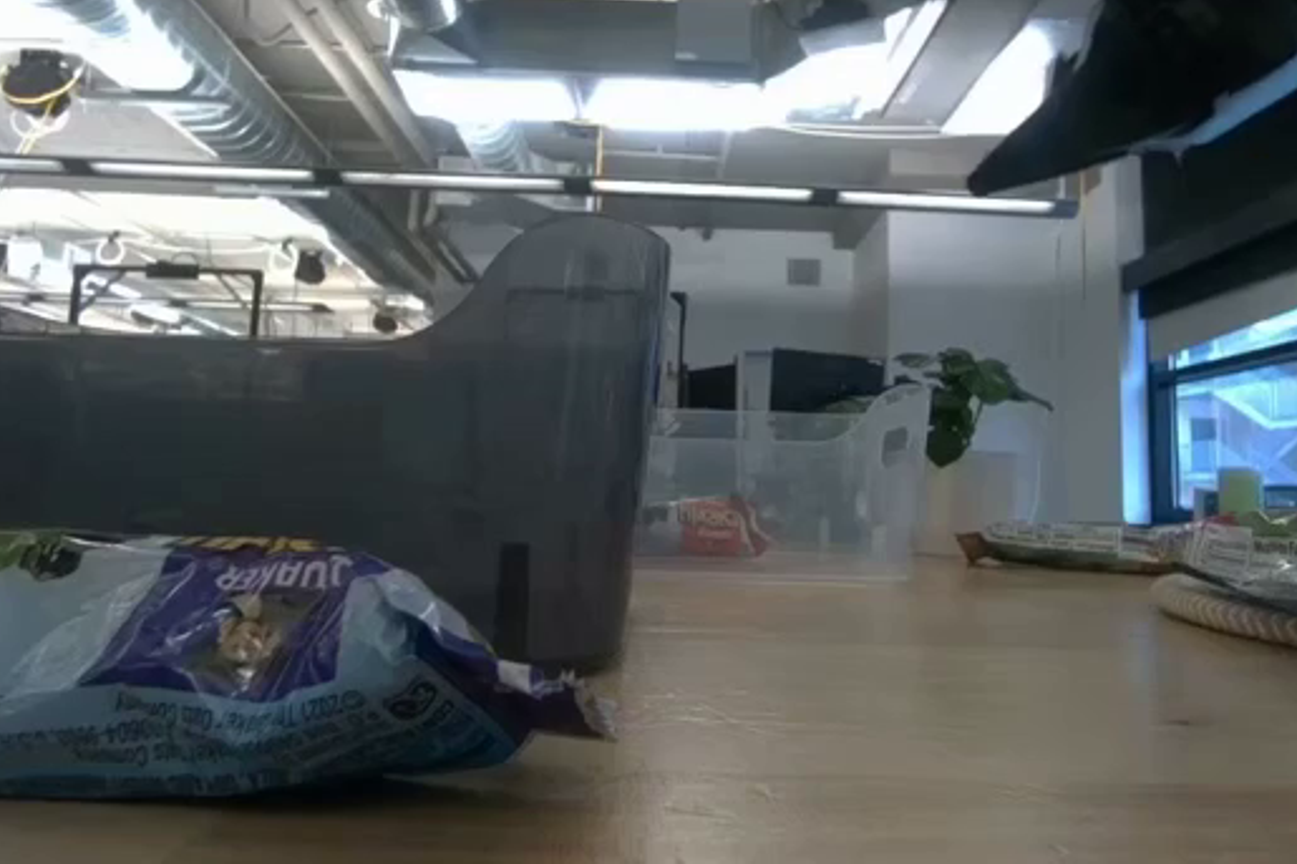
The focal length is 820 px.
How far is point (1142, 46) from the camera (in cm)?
32.0
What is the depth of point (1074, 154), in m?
0.351
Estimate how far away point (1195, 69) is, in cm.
31.9
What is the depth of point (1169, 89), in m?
0.320
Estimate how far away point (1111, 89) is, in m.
0.344
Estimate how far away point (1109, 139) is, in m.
0.343
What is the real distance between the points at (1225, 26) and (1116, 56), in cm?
5.8
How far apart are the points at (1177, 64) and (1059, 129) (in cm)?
4.7
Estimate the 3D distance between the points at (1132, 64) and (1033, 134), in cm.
4.3
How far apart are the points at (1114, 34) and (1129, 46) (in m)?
0.009
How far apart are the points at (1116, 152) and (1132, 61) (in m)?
0.072
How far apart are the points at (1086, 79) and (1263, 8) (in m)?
0.070
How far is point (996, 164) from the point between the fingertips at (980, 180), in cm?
2.3
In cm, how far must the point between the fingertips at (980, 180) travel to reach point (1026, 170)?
2.9
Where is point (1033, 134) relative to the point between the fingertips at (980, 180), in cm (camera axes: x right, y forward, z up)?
1.1, -3.2, 1.1
